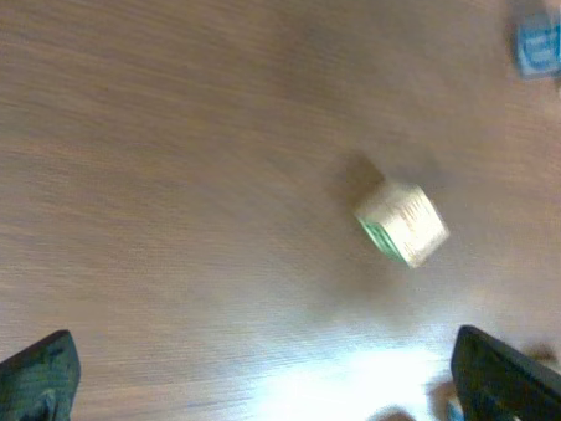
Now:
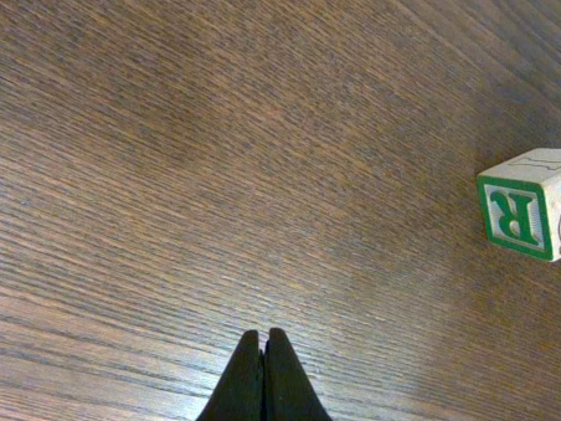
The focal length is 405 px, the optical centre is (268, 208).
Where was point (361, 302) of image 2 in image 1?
[310, 319]
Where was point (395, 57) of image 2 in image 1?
[281, 175]
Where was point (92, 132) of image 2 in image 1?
[120, 292]
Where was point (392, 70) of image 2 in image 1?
[282, 183]
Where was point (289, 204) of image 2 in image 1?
[246, 283]
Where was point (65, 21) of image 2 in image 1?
[84, 242]
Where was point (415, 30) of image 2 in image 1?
[288, 154]
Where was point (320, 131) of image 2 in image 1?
[250, 236]
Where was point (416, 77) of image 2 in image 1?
[299, 181]
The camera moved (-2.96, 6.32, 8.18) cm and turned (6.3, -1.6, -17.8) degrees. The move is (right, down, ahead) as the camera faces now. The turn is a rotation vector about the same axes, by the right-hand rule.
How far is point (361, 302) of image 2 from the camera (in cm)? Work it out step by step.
Match in image 1: (310, 319)
Lens distortion: small
With the camera's turn undone = (310, 319) rotated by (-6.3, 1.6, 17.8) degrees = (279, 378)
Shift in x = 279 − 361 = -82 px
Pixels from centre = 279 − 268 = 11 px
Depth = (focal length × move right − pixels from centre × move ahead) / shift = (405 × (-2.96) − 11 × 8.18) / (-82) = (-1198.8 − 89.98) / (-82) = -1288.78 / (-82) = 15.7 cm
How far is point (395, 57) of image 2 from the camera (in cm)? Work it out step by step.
Match in image 1: (281, 175)
Lens distortion: small
With the camera's turn undone = (281, 175) rotated by (-6.3, 1.6, 17.8) degrees = (295, 226)
Shift in y = 226 − 57 = 169 px
Pixels from centre = 226 − 208 = 18 px
Depth = (focal length × move down − pixels from centre × move ahead) / shift = (405 × 6.32 − 18 × 8.18) / 169 = (2559.6 − 147.24) / 169 = 2412.36 / 169 = 14.3 cm
